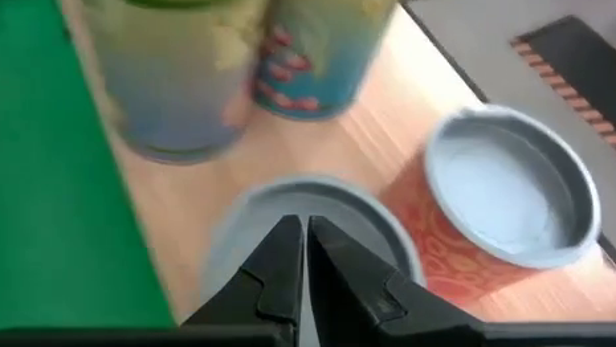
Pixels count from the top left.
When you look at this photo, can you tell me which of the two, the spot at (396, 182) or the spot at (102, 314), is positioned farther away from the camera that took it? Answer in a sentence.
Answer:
The spot at (102, 314) is further away.
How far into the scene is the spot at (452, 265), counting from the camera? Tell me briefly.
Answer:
158 millimeters or so.
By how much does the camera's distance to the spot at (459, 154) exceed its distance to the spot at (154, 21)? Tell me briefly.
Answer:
Around 44 millimeters deeper.
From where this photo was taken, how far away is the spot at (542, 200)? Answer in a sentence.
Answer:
It's roughly 165 millimeters from the lens.
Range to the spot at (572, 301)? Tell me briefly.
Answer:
Roughly 202 millimeters.
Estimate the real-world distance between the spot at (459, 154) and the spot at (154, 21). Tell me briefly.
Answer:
About 116 millimeters apart.
